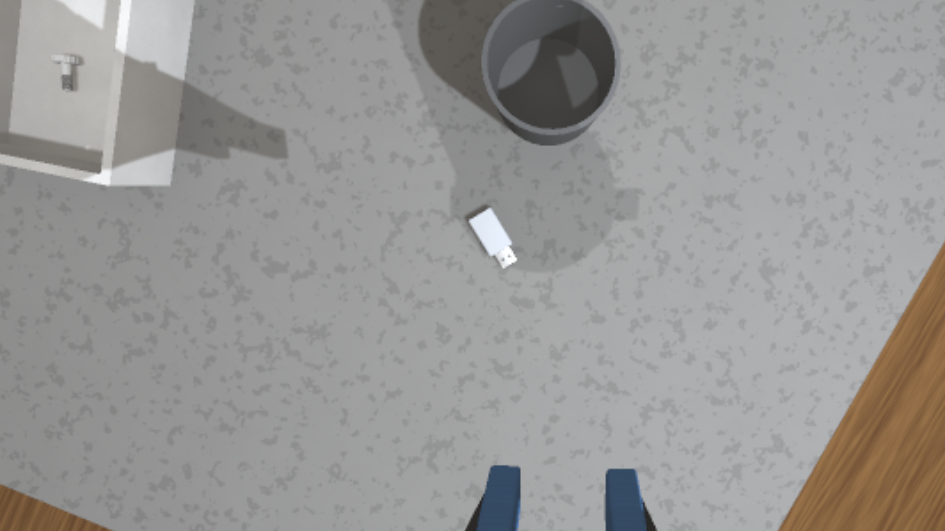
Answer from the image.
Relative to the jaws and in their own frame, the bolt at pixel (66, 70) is 32.6 centimeters left, 10.9 centimeters up and 27.4 centimeters forward.
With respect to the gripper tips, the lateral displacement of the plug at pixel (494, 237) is 5.2 centimeters left.
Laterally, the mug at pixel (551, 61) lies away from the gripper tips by 1.2 centimeters left.
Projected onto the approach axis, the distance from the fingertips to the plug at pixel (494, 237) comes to 28.0 centimeters.
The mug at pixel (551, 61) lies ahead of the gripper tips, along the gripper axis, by 30.2 centimeters.
